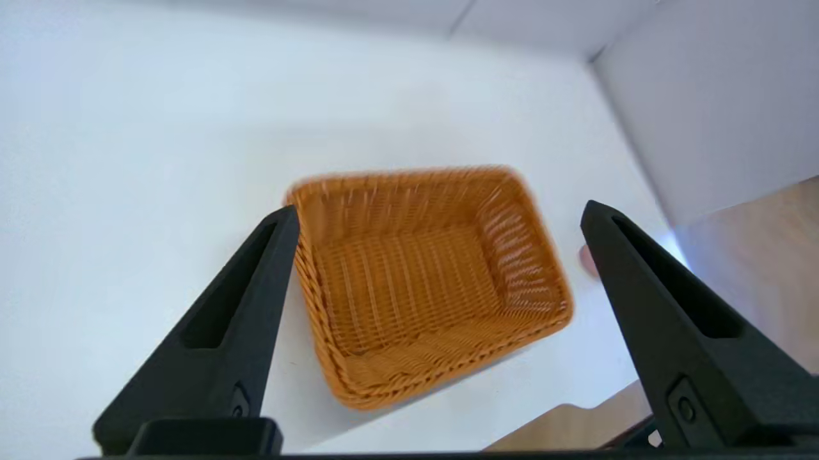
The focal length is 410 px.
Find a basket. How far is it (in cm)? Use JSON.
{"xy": [430, 275], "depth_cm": 47.2}
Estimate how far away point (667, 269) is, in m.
0.095
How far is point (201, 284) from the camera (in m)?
0.362
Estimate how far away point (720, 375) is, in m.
0.070
